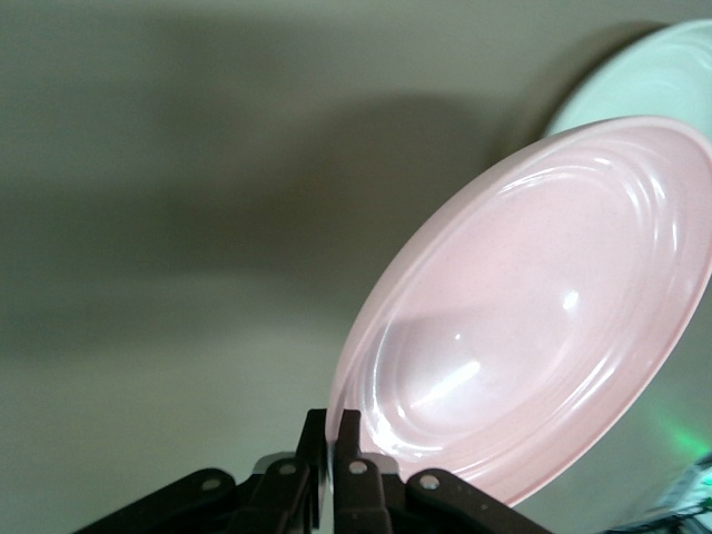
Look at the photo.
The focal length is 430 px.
Distance of point 43,373 relative to point 82,32 in inches?
Answer:
Roughly 9.3 inches.
Report the depth value at point 655,269. Give it in inches.
Answer:
Roughly 7.4 inches.
Tell me the distance between point 666,332 and the pink plate at pixel 534,323. Give it in inches.
Answer:
Roughly 2.9 inches.
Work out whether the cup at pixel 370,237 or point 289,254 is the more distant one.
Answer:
Can't see any cup.
